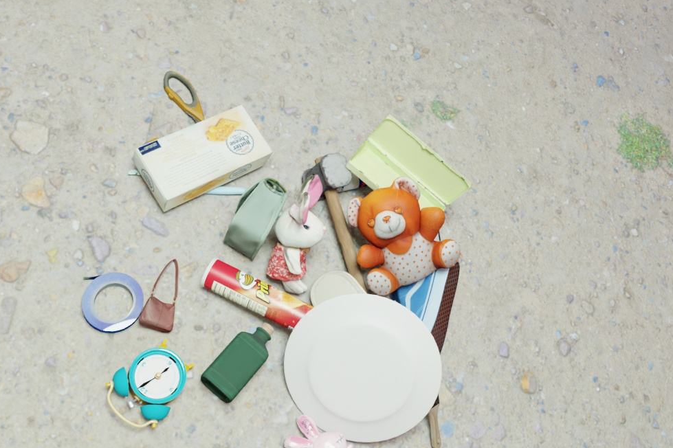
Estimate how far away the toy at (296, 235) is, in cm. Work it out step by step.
Edges: (319, 176), (283, 287)
Real size ≈ 19.1 cm
Apparent size = √((319 − 283)² + (287 − 176)²) = 117 px
Focal length ≈ 630 px
Distance from the camera = focal length × real size ÷ apparent size = 630 × 19.1 ÷ 117 = 102.8 cm
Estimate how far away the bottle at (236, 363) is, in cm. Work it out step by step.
Edges: (270, 326), (212, 392)
Real size ≈ 13.7 cm
Apparent size = √((270 − 212)² + (392 − 326)²) = 88 px
Distance from the camera = focal length × real size ÷ apparent size = 630 × 13.7 ÷ 88 = 98.1 cm
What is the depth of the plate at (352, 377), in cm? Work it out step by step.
Edges: (284, 367), (442, 367)
Real size ≈ 24.2 cm
Apparent size = 442 − 284 = 158 px
Distance from the camera = focal length × real size ÷ apparent size = 630 × 24.2 ÷ 158 = 96.5 cm
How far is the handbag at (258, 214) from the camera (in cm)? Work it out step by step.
Edges: (274, 179), (236, 251)
Real size ≈ 13.3 cm
Apparent size = √((274 − 236)² + (251 − 179)²) = 81 px
Distance from the camera = focal length × real size ÷ apparent size = 630 × 13.3 ÷ 81 = 103.4 cm
